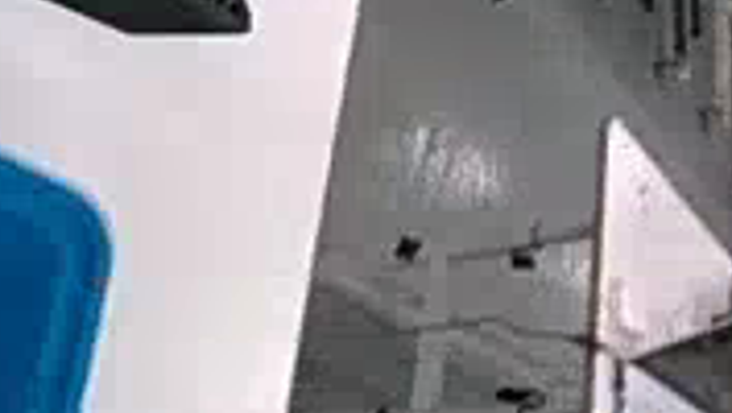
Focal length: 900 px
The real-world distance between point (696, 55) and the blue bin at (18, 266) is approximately 3.92 metres.
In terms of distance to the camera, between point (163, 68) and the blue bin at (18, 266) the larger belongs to point (163, 68).
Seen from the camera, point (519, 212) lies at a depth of 2.43 metres.
